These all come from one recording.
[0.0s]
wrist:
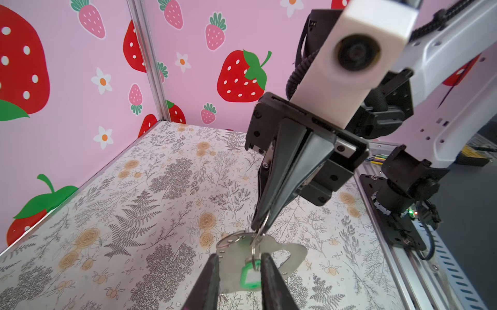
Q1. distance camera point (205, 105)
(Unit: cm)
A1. 71.5

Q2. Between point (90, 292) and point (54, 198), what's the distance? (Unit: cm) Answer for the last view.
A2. 26.8

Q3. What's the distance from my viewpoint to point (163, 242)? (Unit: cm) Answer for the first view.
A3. 35.1

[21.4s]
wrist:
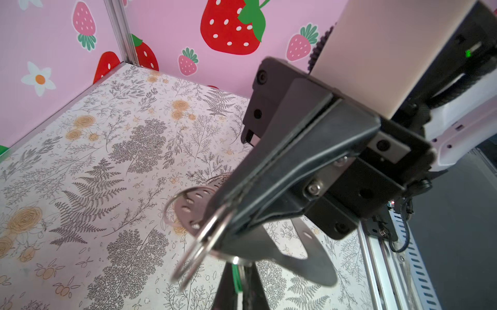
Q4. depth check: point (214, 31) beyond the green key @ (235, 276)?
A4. Yes.

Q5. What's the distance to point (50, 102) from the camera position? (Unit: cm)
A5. 41.0

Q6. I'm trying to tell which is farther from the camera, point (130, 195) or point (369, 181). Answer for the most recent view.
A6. point (130, 195)

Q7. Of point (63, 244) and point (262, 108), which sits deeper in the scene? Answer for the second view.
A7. point (63, 244)

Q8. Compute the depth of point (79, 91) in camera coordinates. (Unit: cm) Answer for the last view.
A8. 47.0

